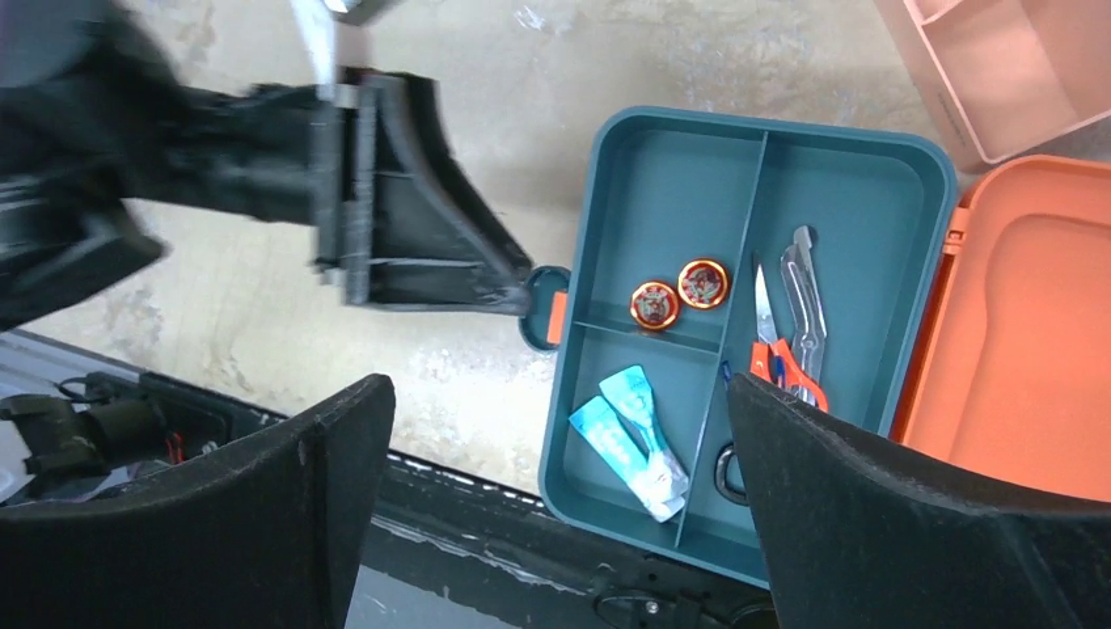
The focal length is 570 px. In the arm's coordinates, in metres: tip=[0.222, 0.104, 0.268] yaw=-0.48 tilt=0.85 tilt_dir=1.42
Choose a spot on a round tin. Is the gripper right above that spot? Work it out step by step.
Round tin: at (654, 304)
Where the gripper would land: (667, 322)
Gap right in the picture ≈ -0.006 m
Gap up in the picture ≈ 0.009 m
Picture right, in the arm's axes = (cos(yaw), sin(yaw)) = (cos(-0.48), sin(-0.48)) = (0.887, -0.462)
Picture up, in the arm's axes = (-sin(yaw), cos(yaw)) = (0.462, 0.887)
Move = gap right × picture right + gap up × picture up = -0.006 × (0.887, -0.462) + 0.009 × (0.462, 0.887) = (-0.001, 0.011) m
New position = tip + move = (0.222, 0.104) + (-0.001, 0.011) = (0.221, 0.115) m
Length of the move = √((-0.001)² + 0.011²) = 0.011 m
Lined up (within 0.02 m)? 0.011 < 0.02, so yes
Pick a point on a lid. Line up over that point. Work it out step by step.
Lid: at (1005, 405)
Where the gripper would land: (667, 322)
Gap right in the picture ≈ 0.158 m
Gap up in the picture ≈ -0.037 m
Picture right, in the arm's axes = (cos(yaw), sin(yaw)) = (cos(-0.48), sin(-0.48)) = (0.887, -0.462)
Picture up, in the arm's axes = (-sin(yaw), cos(yaw)) = (0.462, 0.887)
Move = gap right × picture right + gap up × picture up = 0.158 × (0.887, -0.462) + (-0.037) × (0.462, 0.887) = (0.123, -0.106) m
New position = tip + move = (0.222, 0.104) + (0.123, -0.106) = (0.345, -0.002) m
Length of the move = √(0.123² + (-0.106)²) = 0.162 m
Already lined up (within 0.02 m)? 0.162 ≥ 0.02, so no
